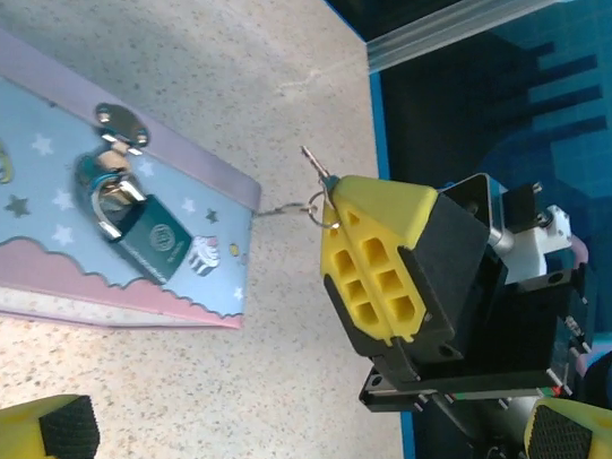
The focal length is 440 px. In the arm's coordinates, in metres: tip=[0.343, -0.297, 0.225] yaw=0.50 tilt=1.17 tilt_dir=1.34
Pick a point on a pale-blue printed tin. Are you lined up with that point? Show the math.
Pale-blue printed tin: at (8, 202)
Going straight down, the gripper lands: left of the image
Error right in the image: about -0.031 m, ignoring height (the point only appears right of the landing spot because of the viewpoint)
Error up in the image: about 0.058 m
Image right, in the arm's axes = (cos(yaw), sin(yaw)) = (cos(0.50), sin(0.50)) = (0.878, 0.479)
Image up, in the arm's axes = (-sin(yaw), cos(yaw)) = (-0.479, 0.878)
Move = error right * image right + error up * image up = -0.031 * (0.878, 0.479) + 0.058 * (-0.479, 0.878) = (-0.055, 0.036) m
Goal = tip + move = (0.343, -0.297) + (-0.055, 0.036) = (0.288, -0.261) m
Length of the move = sqrt((-0.055)^2 + 0.036^2) = 0.066 m
Lined up (within 0.02 m)? 0.066 >= 0.02, so no
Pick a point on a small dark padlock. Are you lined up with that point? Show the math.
Small dark padlock: at (141, 233)
Going straight down, the gripper lands: left of the image
Error right in the image: about 0.010 m
Error up in the image: about 0.060 m
Image right, in the arm's axes = (cos(yaw), sin(yaw)) = (cos(0.50), sin(0.50)) = (0.878, 0.479)
Image up, in the arm's axes = (-sin(yaw), cos(yaw)) = (-0.479, 0.878)
Move = error right * image right + error up * image up = 0.010 * (0.878, 0.479) + 0.060 * (-0.479, 0.878) = (-0.020, 0.057) m
Goal = tip + move = (0.343, -0.297) + (-0.020, 0.057) = (0.323, -0.240) m
Length of the move = sqrt((-0.020)^2 + 0.057^2) = 0.060 m
Lined up (within 0.02 m)? 0.060 >= 0.02, so no
